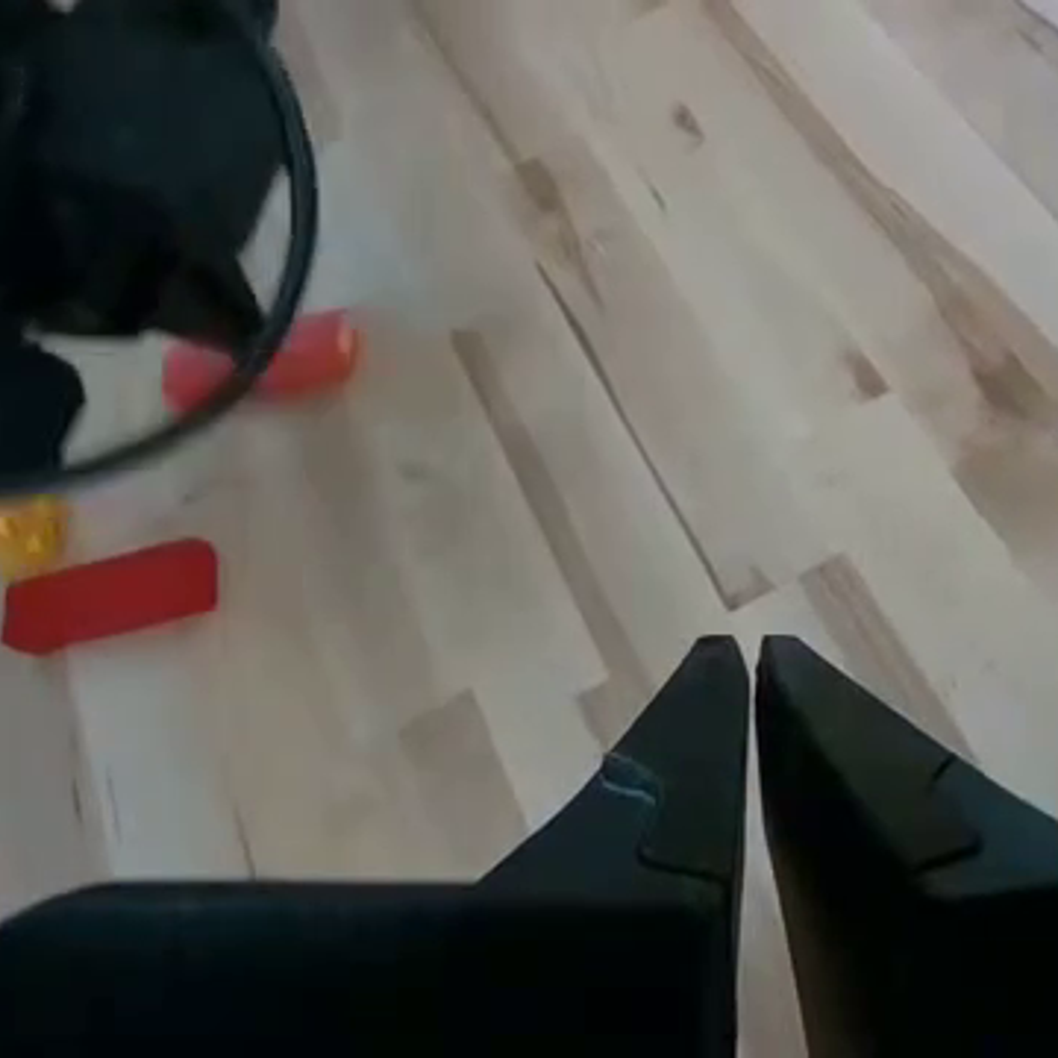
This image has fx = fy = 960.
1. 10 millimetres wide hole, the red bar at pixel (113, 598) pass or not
no
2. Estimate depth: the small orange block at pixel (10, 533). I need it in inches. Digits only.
14
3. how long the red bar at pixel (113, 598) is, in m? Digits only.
0.08
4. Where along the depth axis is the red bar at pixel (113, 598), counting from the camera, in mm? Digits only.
341
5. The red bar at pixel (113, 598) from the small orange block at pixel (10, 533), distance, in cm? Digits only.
5
